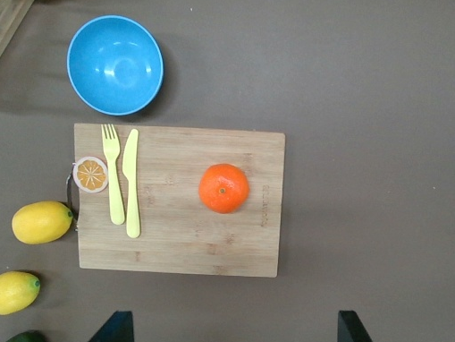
(1) How far does the TCP still need to travel forward to reach the level of the orange near (224, 187)?
Solution: 33.5 centimetres
(2) fingertips to the cutting board near (187, 237) under 58 centimetres? Write 1 for yes and 0 for no.
Solution: 1
(3) From the wrist camera view, is the orange near (224, 187) on the gripper's left side? Write 1 for yes and 0 for no.
Solution: 1
(4) Give the vertical distance between the gripper's pointing direction and the orange near (224, 187) in the hand-mounted camera view.
Solution: 3.3 centimetres up
